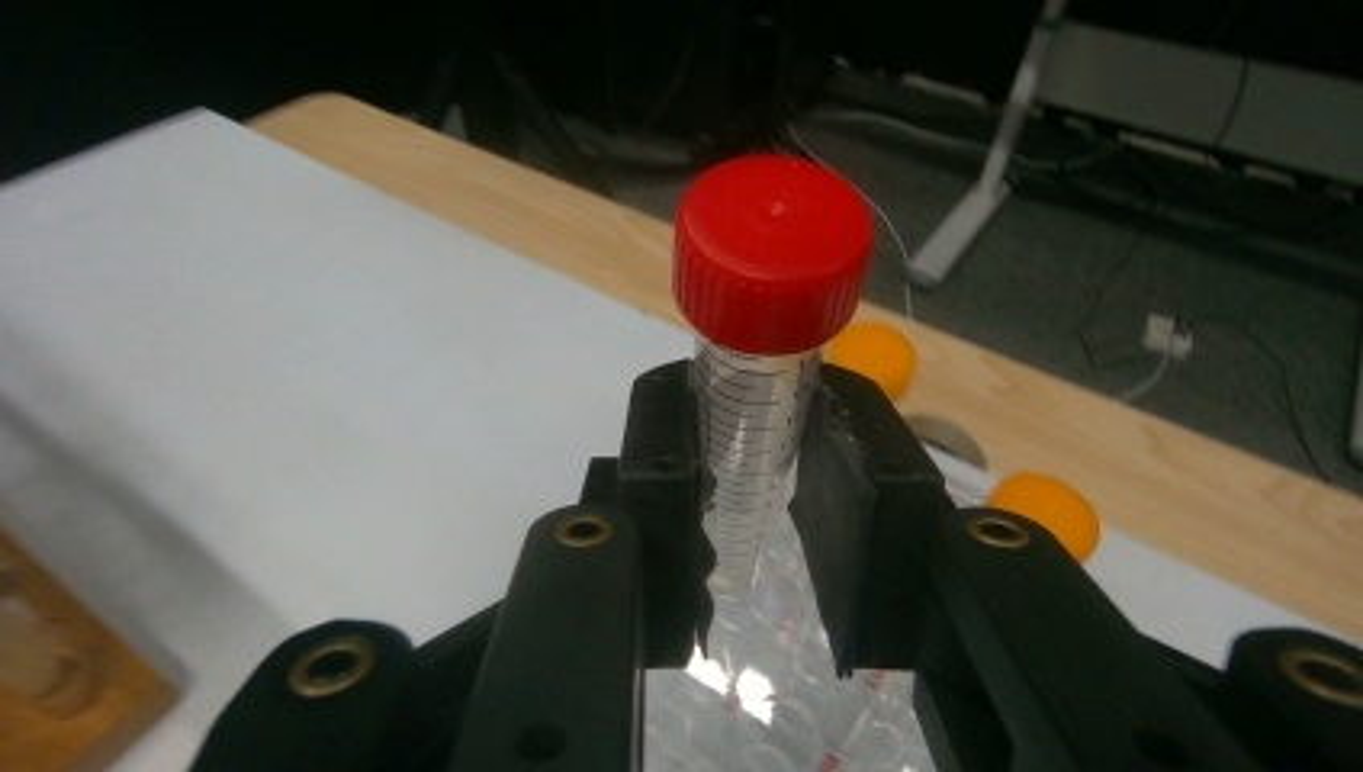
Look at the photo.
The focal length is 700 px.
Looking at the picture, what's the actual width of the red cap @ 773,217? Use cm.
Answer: 1.8 centimetres
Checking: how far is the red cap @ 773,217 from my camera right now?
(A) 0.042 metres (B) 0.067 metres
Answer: B
